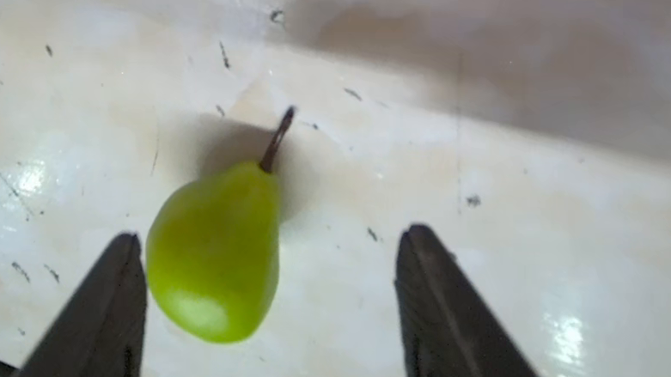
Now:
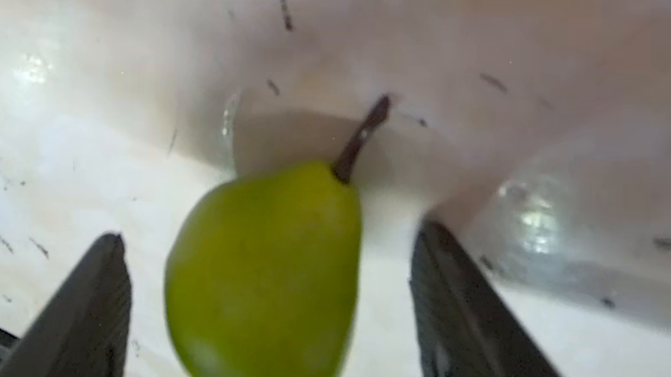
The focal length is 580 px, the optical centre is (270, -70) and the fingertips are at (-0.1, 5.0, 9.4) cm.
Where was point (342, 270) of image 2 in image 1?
[262, 228]
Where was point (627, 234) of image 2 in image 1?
[449, 196]
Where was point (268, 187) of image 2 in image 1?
[216, 178]
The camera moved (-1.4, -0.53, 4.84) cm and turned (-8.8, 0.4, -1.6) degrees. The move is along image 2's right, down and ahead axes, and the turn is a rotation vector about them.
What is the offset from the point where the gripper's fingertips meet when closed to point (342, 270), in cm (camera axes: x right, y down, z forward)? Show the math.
In image 1: (262, 228)
Lens distortion: small
Without the rotation = (262, 228) rotated by (8.8, -0.4, 1.6) degrees = (252, 123)
Disparity in y = 123 - 270 = -147 px
Pixels from centre = 123 - (-70) = 193 px
Depth = (focal length × move down - pixels from centre × move ahead) / disparity = (580 × (-0.53) - 193 × 4.84) / (-147) = (-307.4 - 934.12) / (-147) = -1241.52 / (-147) = 8.4 cm
Right of the camera ≈ 1.0 cm
Down from the camera ≈ 4.7 cm
From the fingertips = (right, down, depth) - fingertips = (1.0, 4.7, 8.4) - (-0.1, 5.0, 9.4) = (1.1, -0.3, -1.0) cm
Would closing now pinch that exact spot? yes
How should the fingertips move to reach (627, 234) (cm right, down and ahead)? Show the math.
In image 1: (449, 196)
Lens distortion: small
Without the rotation = (449, 196) rotated by (8.8, -0.4, 1.6) degrees = (429, 99)
Disparity in x = 429 - 627 = -198 px
Pixels from centre = 429 - 270 = 159 px
Depth = (focal length × move right - pixels from centre × move ahead) / disparity = (580 × (-1.4) - 159 × 4.84) / (-198) = (-812 - 769.56) / (-198) = -1581.56 / (-198) = 8.0 cm
Right of the camera ≈ 4.9 cm
Down from the camera ≈ 3.9 cm
From the fingertips = (right, down, depth) - fingertips = (4.9, 3.9, 8.0) - (-0.1, 5.0, 9.4) = (5.0, -1.1, -1.4) cm
Would closing now pinch that exact spot? no
